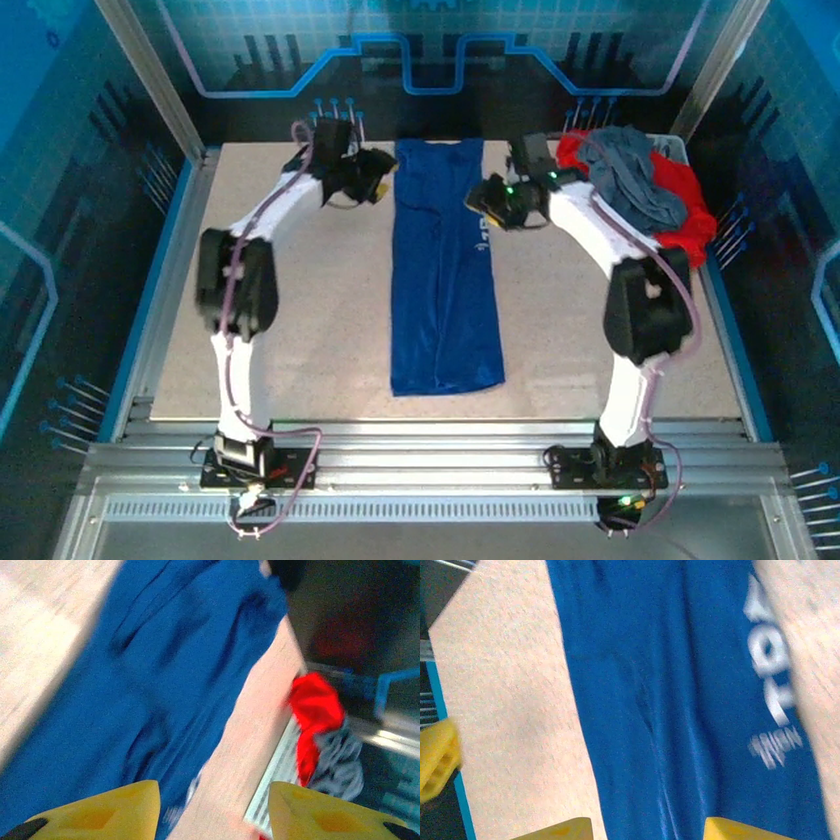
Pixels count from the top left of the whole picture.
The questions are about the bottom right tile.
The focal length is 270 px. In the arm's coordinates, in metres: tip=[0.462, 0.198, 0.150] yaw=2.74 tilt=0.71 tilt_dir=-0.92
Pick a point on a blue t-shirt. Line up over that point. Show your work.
Blue t-shirt: pixel (650, 698)
Spot straight below the gripper: (758, 756)
Error right in the picture ≈ -0.095 m
Error up in the picture ≈ 0.041 m
Picture right, in the arm's axes = (cos(yaw), sin(yaw)) = (cos(2.74), sin(2.74)) = (-0.920, 0.391)
Picture up, in the arm's axes = (-sin(yaw), cos(yaw)) = (-0.391, -0.920)
Move = error right · picture right + error up · picture up = -0.095 · (-0.920, 0.391) + 0.041 · (-0.391, -0.920) = (0.071, -0.075) m
Target = tip + move = (0.462, 0.198) + (0.071, -0.075) = (0.533, 0.123) m
Length of the move = √(0.071² + (-0.075)²) = 0.103 m
Lined up already (within 0.02 m)? 0.103 ≥ 0.02, so no
